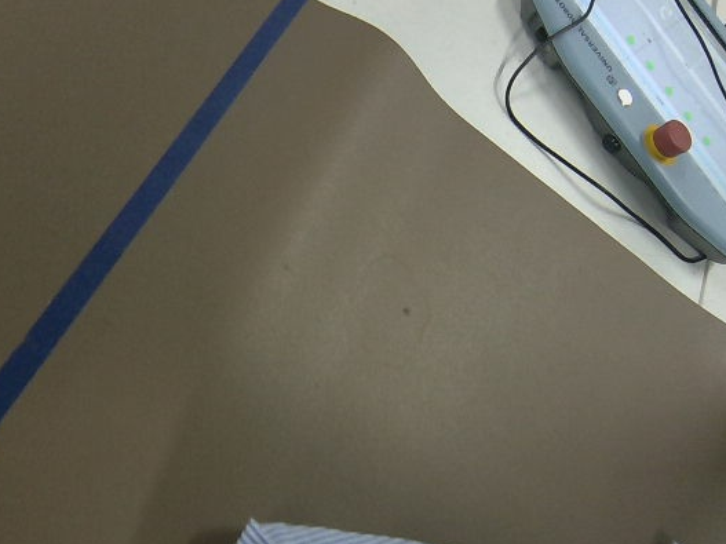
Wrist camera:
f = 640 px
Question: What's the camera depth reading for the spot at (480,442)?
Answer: 29.0 cm

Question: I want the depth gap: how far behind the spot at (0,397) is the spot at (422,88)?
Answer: 13.0 cm

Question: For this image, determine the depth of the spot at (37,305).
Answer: 22.1 cm

